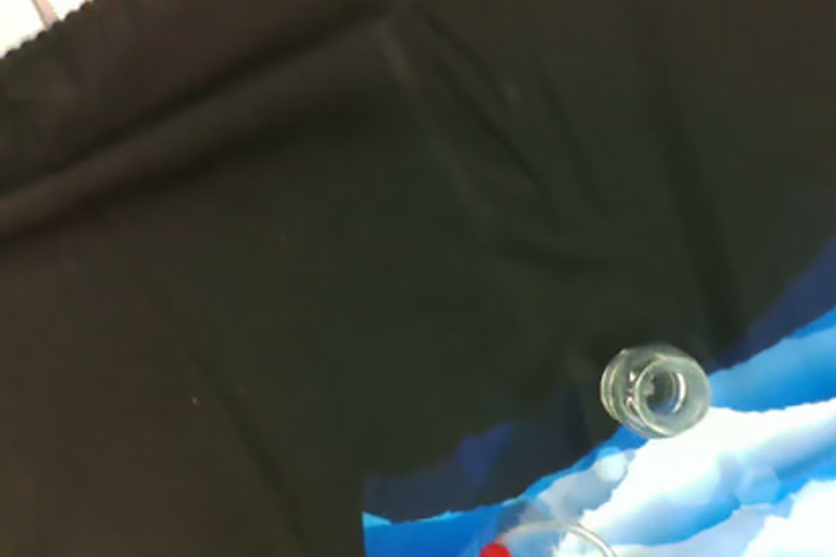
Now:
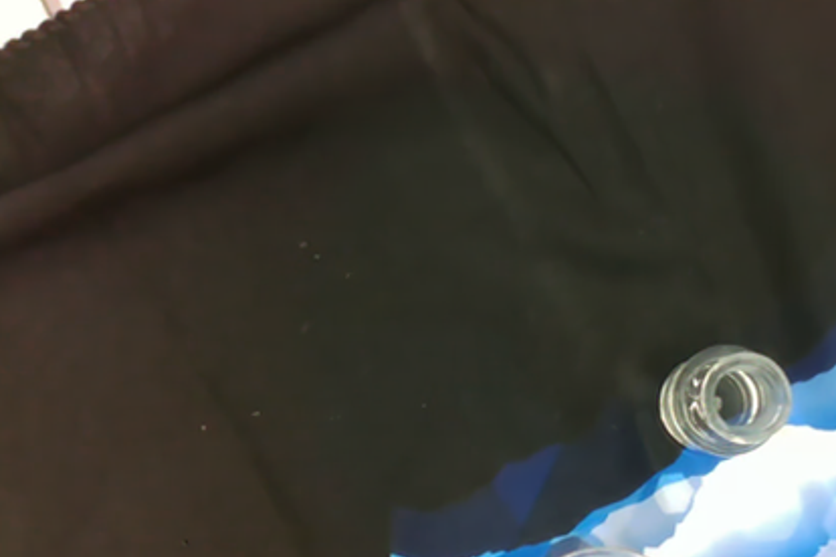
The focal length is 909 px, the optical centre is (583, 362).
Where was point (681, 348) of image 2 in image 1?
[619, 338]
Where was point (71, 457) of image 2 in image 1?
[77, 427]
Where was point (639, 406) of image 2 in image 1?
[581, 387]
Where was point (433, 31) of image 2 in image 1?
[403, 46]
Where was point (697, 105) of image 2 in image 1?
[640, 122]
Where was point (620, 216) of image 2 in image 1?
[570, 221]
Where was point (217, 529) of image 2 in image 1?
[209, 492]
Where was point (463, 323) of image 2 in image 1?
[428, 314]
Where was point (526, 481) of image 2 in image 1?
[482, 453]
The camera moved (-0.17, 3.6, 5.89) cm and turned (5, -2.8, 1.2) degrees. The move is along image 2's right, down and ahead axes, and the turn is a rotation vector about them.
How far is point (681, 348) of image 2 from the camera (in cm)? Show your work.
Same point in image 1: (619, 338)
Lens distortion: small
With the camera's turn undone = (619, 338) rotated by (-5, 2.8, -1.2) degrees = (664, 416)
Parallax in y = 416 - 348 = 68 px
Pixels from centre = 416 - 362 = 54 px
Depth = (focal length * move down - pixels from centre * move ahead) / parallax = (909 * 3.6 - 54 * 5.89) / 68 = (3272.4 - 318.06) / 68 = 2954.34 / 68 = 43.4 cm
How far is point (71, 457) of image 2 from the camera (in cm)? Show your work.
Same point in image 1: (77, 427)
Lens distortion: small
With the camera's turn undone = (77, 427) rotated by (-5, 2.8, -1.2) degrees = (131, 515)
Parallax in x = 131 - 71 = 60 px
Pixels from centre = 131 - 583 = -452 px
Depth = (focal length * move right - pixels from centre * move ahead) / parallax = (909 * (-0.17) - (-452) * 5.89) / 60 = (-154.53 - (-2662.28)) / 60 = 2507.75 / 60 = 41.8 cm
